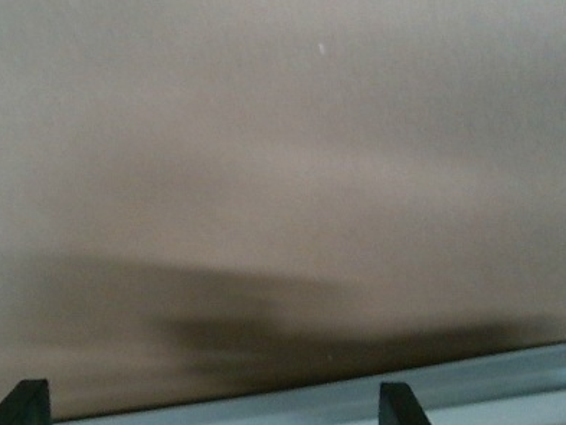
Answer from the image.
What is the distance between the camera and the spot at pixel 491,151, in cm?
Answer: Somewhere near 16.3 centimetres.
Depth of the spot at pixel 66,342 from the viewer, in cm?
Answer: The camera is 18.4 centimetres from the spot at pixel 66,342.
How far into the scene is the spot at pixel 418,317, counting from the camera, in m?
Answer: I'd say 0.188 metres.
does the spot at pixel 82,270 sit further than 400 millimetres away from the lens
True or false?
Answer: false
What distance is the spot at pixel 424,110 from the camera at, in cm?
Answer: 15.6 centimetres from the camera.
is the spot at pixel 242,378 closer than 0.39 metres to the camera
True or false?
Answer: true
